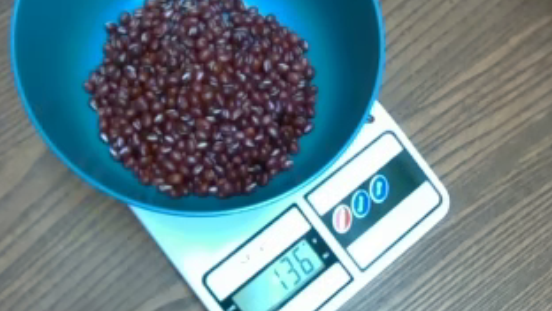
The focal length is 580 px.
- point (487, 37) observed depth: 38.8 centimeters
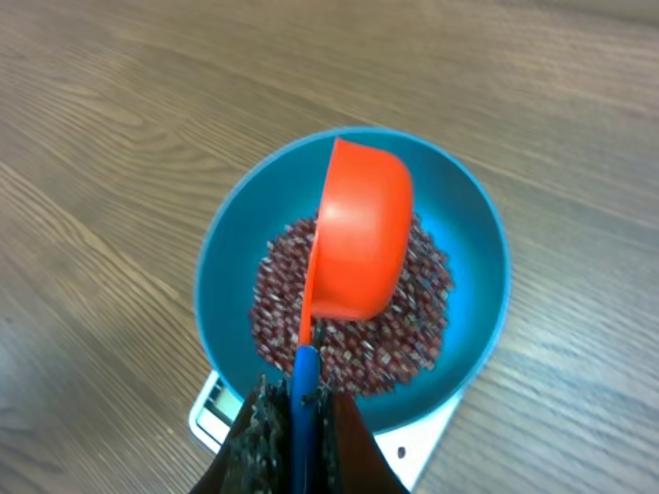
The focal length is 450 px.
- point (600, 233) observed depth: 30.2 centimeters
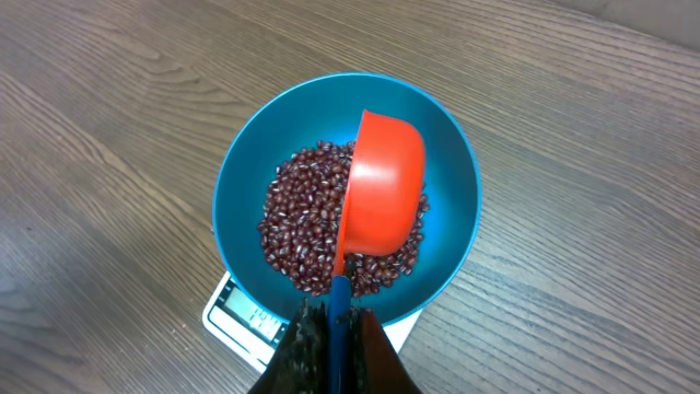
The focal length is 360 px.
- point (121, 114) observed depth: 40.0 centimeters
